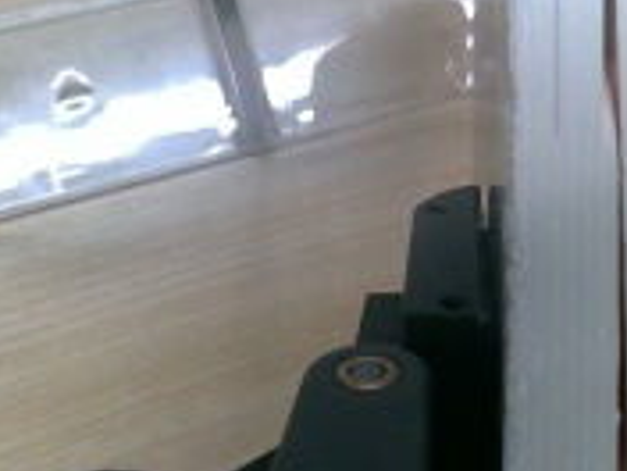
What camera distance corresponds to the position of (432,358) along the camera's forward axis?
0.082 meters

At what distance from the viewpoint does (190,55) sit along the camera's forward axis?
21.0cm

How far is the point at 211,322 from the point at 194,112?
0.055 meters

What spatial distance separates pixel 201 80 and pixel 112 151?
29 millimetres

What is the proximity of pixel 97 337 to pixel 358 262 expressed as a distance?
0.068 metres

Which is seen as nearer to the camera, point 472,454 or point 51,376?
point 472,454

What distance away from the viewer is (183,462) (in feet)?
0.683

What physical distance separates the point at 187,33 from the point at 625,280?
0.534 ft

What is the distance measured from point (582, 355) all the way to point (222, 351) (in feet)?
0.490

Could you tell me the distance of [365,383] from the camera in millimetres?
75

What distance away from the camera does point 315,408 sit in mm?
72

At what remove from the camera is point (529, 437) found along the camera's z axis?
6.8 cm

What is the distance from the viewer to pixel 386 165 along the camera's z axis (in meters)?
0.210

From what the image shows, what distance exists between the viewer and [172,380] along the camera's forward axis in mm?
208

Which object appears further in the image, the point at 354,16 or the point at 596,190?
the point at 354,16

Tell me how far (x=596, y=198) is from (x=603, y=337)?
0.52 inches

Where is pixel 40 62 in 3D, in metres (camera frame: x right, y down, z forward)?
(-0.066, -0.043, 0.209)

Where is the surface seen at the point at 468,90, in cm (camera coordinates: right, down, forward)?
(4.3, -4.0, 21.1)

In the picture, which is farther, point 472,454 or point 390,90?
point 390,90

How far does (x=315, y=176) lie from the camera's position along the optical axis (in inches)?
8.26

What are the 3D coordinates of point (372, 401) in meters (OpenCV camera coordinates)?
(0.006, 0.015, 0.072)
